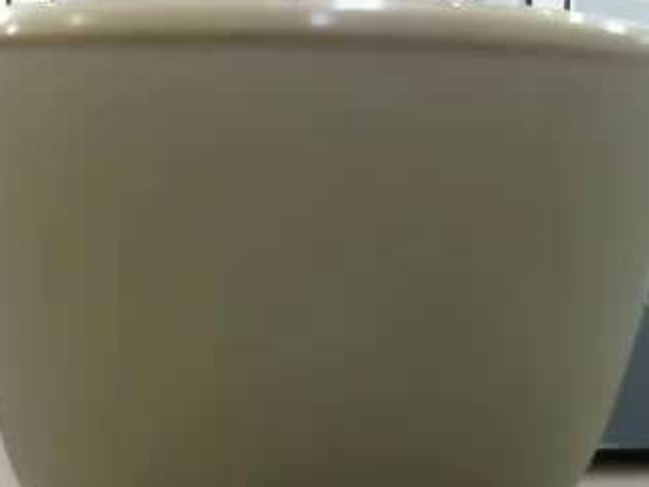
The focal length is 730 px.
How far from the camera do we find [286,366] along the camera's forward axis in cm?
6.0

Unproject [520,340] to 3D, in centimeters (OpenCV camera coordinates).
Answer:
(1.7, 0.8, 6.3)

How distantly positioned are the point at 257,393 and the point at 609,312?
3.4cm

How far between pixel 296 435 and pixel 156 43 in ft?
0.113

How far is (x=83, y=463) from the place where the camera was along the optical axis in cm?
6.7

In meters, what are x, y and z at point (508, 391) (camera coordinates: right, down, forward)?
(0.017, 0.013, 0.064)

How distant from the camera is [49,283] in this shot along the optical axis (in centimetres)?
6.1

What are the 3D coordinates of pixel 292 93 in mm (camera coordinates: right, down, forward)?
(-2, -11, 55)

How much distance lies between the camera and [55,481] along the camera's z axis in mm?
70

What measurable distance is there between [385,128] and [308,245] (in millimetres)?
11

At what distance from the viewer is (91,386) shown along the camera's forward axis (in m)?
0.063

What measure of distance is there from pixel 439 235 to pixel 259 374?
0.061ft

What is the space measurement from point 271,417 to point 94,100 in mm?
30

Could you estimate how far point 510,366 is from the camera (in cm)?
6.3

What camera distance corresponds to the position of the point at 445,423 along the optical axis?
63 mm

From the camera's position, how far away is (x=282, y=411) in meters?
0.061

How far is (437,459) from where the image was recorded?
0.211 feet

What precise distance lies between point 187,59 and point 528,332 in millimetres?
36
